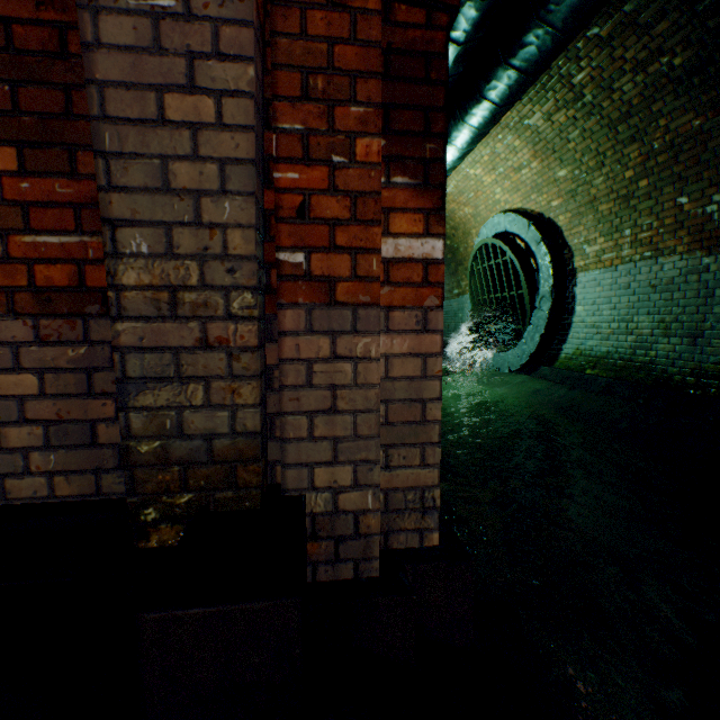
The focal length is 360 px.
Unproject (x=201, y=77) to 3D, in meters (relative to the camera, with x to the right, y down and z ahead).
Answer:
(-0.45, -0.81, 1.03)

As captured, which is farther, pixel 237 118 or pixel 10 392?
pixel 10 392

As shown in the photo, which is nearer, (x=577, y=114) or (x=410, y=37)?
(x=410, y=37)

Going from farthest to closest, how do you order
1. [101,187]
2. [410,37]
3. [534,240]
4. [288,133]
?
[534,240], [410,37], [288,133], [101,187]

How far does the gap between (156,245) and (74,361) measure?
55 centimetres

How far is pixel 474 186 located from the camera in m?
7.73

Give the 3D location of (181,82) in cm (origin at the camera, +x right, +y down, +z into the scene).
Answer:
(-51, -79, 102)

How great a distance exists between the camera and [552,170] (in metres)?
5.88

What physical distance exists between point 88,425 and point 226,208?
91 cm

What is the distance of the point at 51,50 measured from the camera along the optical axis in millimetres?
1147

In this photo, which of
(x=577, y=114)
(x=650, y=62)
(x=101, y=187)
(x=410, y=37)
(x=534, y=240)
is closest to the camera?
(x=101, y=187)

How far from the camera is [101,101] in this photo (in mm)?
1004

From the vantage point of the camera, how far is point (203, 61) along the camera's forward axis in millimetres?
1021

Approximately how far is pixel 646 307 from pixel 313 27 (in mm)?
5417

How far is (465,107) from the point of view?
420cm

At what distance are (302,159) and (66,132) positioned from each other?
771mm

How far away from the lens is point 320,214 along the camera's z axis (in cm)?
120

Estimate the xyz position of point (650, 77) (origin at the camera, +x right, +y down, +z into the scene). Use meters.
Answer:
(3.20, -3.12, 3.96)

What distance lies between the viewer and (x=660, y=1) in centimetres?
341

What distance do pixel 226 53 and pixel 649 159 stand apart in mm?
5513

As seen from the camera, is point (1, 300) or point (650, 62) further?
point (650, 62)

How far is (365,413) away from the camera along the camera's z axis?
129cm

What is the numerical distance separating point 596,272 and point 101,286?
21.1 ft
